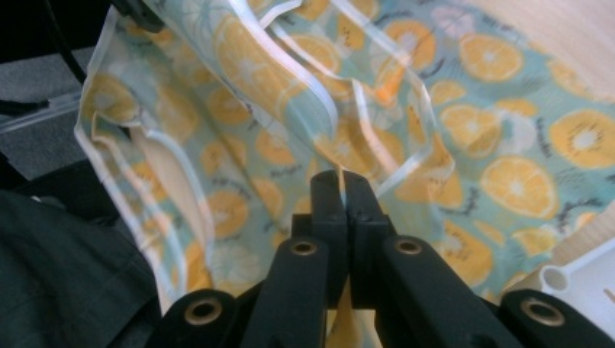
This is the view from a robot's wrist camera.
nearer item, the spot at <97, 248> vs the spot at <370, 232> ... the spot at <370, 232>
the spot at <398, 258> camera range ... 6.5 centimetres
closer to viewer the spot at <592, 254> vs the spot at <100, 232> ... the spot at <592, 254>
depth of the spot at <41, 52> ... 115.7 centimetres
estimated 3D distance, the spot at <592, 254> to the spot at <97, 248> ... 37.3 centimetres
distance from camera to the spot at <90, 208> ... 40.5 centimetres
